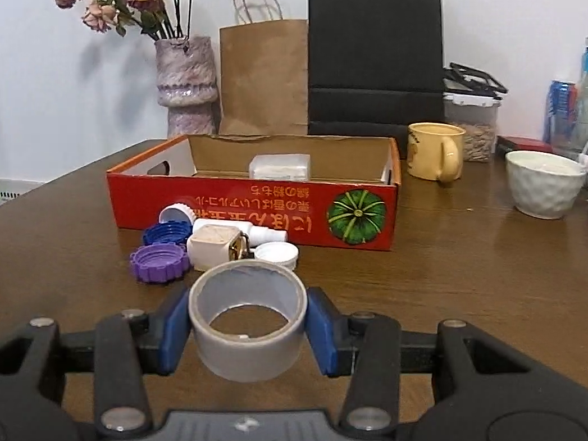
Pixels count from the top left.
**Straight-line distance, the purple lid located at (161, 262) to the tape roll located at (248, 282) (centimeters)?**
23.2 cm

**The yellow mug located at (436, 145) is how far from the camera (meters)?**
0.588 m

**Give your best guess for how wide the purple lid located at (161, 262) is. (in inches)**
2.2 in

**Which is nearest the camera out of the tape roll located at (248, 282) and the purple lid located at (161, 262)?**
The tape roll

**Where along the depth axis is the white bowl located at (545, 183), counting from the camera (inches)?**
16.5 in

